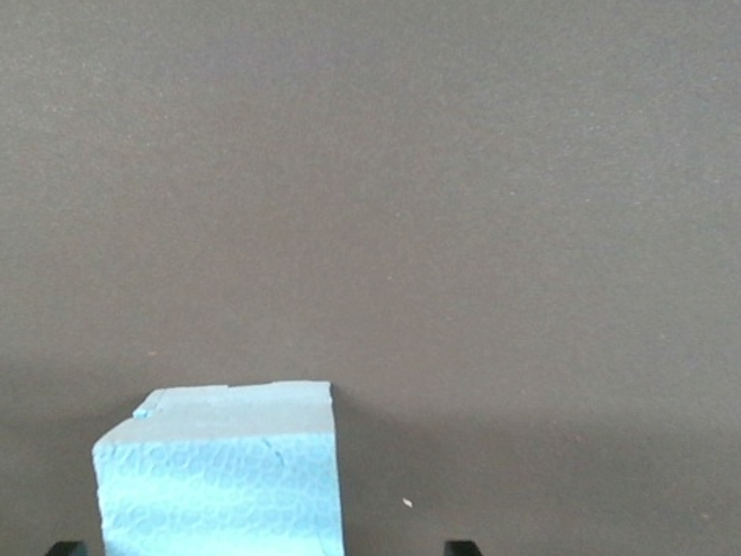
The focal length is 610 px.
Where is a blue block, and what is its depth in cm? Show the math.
Position in the image: (218, 480)
Edges: (104, 531), (340, 516)
Apparent span = sqrt((340 - 104)^2 + (531 - 516)^2) = 236 px
True span: about 5.8 cm
Distance from the camera = focal length * true span / apparent span = 610 * 5.8 / 236 = 15.0 cm
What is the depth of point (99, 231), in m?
0.198
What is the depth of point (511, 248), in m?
0.200
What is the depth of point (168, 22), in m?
0.189
